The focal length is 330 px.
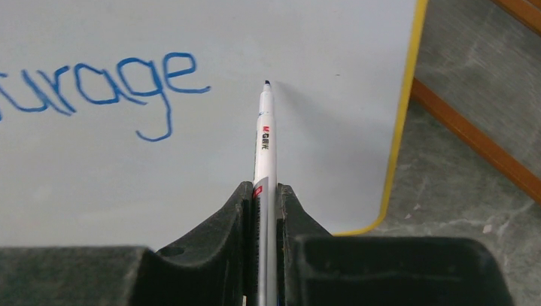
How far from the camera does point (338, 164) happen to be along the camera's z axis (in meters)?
0.26

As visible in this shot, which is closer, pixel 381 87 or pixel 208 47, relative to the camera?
pixel 208 47

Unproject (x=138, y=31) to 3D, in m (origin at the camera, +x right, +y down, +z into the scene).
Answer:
(-0.073, -0.067, 0.181)

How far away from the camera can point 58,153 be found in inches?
8.94

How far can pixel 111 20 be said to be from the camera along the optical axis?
176 millimetres

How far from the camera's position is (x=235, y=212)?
10.9cm

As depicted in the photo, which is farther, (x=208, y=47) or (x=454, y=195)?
(x=454, y=195)

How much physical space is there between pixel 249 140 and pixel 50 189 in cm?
15.4

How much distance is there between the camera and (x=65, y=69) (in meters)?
0.19

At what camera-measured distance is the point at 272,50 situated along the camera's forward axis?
0.636 ft

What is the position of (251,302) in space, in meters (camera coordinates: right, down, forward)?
(-0.006, 0.046, 0.100)

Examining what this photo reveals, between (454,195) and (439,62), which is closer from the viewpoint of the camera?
(454,195)

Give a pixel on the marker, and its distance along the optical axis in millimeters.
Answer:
(265,144), 151 millimeters

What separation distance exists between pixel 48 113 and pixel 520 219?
443 millimetres

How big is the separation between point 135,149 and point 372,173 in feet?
0.60

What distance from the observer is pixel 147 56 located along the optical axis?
19.0cm

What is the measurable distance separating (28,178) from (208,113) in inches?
5.56

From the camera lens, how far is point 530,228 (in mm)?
340
